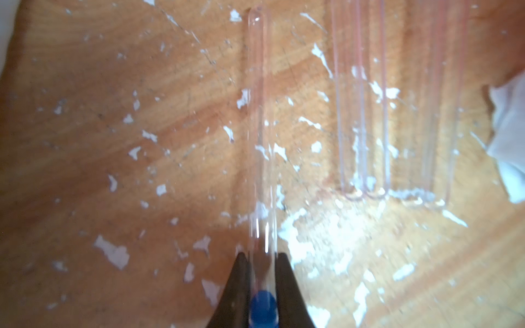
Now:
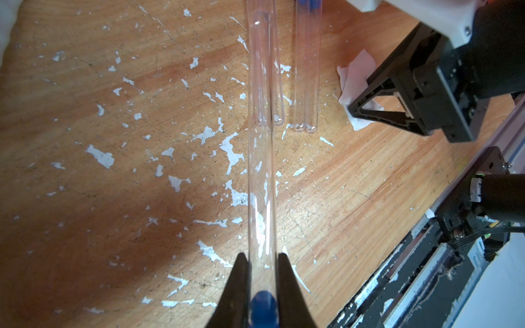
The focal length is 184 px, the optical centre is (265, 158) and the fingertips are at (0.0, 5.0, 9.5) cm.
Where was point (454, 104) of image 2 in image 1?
out of view
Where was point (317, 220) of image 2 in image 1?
out of view
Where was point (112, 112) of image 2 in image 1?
[128, 186]
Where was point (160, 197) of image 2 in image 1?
[189, 313]
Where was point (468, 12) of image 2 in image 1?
out of view
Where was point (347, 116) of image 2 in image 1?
[497, 172]
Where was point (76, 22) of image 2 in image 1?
[83, 52]
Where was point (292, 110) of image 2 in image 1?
[398, 165]
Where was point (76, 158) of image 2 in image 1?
[81, 256]
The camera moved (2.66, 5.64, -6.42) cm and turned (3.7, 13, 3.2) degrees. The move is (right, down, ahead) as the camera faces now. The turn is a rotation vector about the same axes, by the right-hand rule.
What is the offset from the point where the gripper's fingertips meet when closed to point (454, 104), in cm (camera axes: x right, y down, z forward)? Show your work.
In image 1: out of view, so can't triangulate
Estimated depth ≈ 13.2 cm
Right of the camera ≈ 13.6 cm
Down from the camera ≈ -3.7 cm
Offset = (right, down, depth) - fingertips = (13.6, -3.7, 13.2) - (0.0, 5.0, 9.5) = (13.6, -8.7, 3.7) cm
Between the fingers? no
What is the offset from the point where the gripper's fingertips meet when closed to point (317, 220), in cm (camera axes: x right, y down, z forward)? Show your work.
In image 1: out of view, so can't triangulate
Estimated depth ≈ 19.0 cm
Right of the camera ≈ 5.4 cm
Down from the camera ≈ 6.0 cm
Offset = (right, down, depth) - fingertips = (5.4, 6.0, 19.0) - (0.0, 5.0, 9.5) = (5.4, 1.0, 9.5) cm
Between the fingers? no
